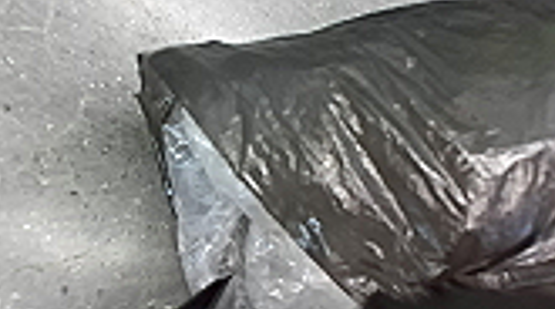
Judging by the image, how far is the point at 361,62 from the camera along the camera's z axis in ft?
0.43

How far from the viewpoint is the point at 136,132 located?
0.919 ft

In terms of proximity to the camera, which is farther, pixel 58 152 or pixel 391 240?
pixel 58 152

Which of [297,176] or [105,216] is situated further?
[105,216]

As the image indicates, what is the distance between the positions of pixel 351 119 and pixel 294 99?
0.03 m

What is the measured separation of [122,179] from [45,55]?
4.62 inches

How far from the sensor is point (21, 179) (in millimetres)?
232

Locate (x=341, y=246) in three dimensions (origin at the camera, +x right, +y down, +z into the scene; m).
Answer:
(0.025, 0.036, 0.119)

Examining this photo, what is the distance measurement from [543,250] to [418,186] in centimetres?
5.7

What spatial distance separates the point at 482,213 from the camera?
11.4 cm

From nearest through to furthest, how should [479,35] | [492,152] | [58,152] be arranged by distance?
[492,152] < [479,35] < [58,152]

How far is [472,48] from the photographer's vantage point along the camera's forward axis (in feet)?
0.43

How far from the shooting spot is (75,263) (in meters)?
0.24

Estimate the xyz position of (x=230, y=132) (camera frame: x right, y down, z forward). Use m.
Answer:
(-0.020, -0.009, 0.128)

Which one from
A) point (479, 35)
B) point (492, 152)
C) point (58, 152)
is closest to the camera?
point (492, 152)

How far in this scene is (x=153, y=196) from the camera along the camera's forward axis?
0.28 m

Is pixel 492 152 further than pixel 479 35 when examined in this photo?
No

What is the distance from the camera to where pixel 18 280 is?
226 millimetres

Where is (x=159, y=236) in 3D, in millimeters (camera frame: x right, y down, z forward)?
(-106, 75, 276)

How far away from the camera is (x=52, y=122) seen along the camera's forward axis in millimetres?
246

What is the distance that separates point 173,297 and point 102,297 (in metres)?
0.06

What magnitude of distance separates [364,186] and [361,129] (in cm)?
2.3

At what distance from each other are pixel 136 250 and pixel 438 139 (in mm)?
254
